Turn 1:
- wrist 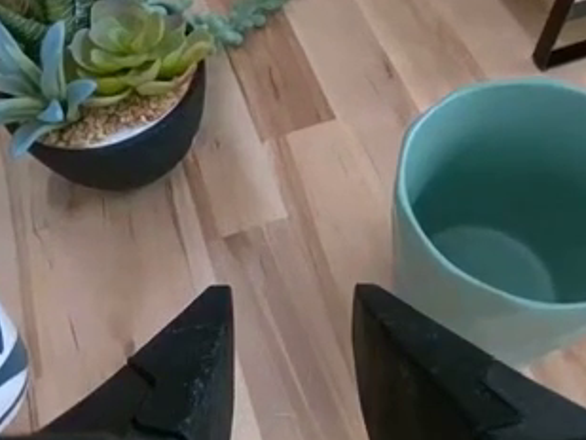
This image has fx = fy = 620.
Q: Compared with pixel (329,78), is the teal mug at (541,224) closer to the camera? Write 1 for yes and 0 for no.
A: 1
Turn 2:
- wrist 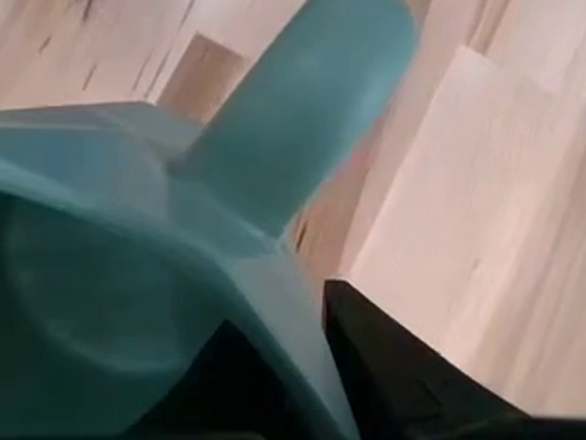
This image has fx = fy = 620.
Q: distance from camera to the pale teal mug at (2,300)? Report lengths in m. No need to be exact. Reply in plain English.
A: The estimated depth of the pale teal mug at (2,300) from the camera is 0.12 metres.
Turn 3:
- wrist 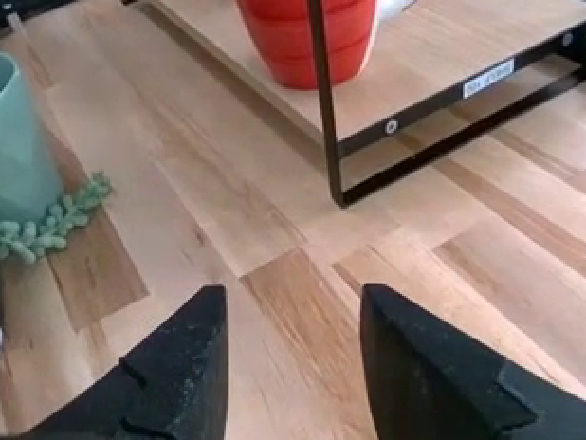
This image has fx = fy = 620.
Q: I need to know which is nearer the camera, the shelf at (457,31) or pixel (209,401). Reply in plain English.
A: Checking the shelf at (457,31) against pixel (209,401), the one with less depth is pixel (209,401).
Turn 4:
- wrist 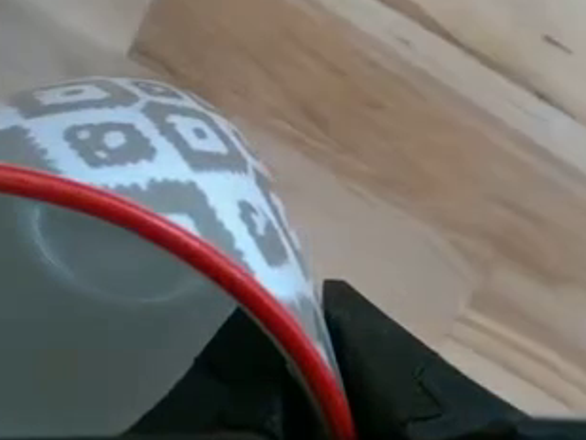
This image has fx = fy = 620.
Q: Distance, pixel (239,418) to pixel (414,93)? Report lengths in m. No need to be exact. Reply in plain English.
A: Pixel (239,418) and pixel (414,93) sit about 0.12 metres from each other.
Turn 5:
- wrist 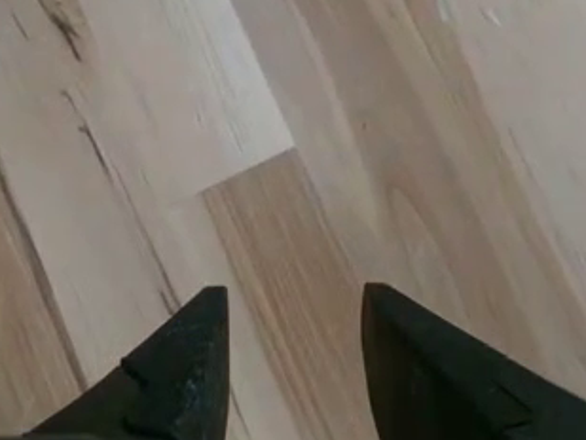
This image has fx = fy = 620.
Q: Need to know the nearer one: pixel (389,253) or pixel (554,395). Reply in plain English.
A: When pixel (389,253) and pixel (554,395) are compared by distance to the camera, the closer is pixel (554,395).
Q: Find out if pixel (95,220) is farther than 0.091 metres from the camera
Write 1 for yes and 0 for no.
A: 1
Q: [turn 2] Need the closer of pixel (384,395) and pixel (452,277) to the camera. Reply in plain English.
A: Measured from the camera, the closer of pixel (384,395) and pixel (452,277) is pixel (384,395).
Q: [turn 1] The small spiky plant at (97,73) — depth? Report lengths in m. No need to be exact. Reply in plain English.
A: The z-distance from the camera to the small spiky plant at (97,73) is 0.26 metres.
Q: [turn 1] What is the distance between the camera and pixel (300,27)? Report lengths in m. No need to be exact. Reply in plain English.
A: Seen from the camera, pixel (300,27) lies at a depth of 0.38 metres.
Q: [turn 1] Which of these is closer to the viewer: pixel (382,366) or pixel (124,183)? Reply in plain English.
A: Between pixel (382,366) and pixel (124,183), the one closer to the camera is pixel (382,366).
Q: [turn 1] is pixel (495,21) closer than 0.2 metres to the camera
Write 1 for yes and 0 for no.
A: 0
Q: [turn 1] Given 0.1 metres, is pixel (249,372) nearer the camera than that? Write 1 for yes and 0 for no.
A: 0
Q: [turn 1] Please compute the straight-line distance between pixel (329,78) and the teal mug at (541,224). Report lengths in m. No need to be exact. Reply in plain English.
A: Straight-line distance, pixel (329,78) to the teal mug at (541,224): 0.14 metres.
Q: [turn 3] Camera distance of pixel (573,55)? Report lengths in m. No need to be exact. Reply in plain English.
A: Pixel (573,55) sits 0.42 metres from the camera.
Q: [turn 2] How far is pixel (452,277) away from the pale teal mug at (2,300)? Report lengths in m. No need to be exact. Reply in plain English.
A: The distance separating pixel (452,277) and the pale teal mug at (2,300) is roughly 0.16 metres.
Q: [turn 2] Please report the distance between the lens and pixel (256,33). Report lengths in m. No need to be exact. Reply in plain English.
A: Pixel (256,33) sits 0.22 metres from the camera.
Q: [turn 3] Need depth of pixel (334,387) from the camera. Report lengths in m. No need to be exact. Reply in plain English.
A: The depth of pixel (334,387) is 0.27 metres.
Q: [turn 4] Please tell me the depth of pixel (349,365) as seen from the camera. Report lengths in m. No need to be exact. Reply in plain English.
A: Relative to the camera, pixel (349,365) sits at a depth of 0.08 metres.
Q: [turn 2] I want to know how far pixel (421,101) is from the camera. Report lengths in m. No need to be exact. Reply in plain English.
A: From where the picture was taken, pixel (421,101) is about 0.23 metres away.
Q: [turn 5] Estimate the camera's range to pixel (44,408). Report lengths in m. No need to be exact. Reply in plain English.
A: The range from the camera to pixel (44,408) is 0.19 metres.
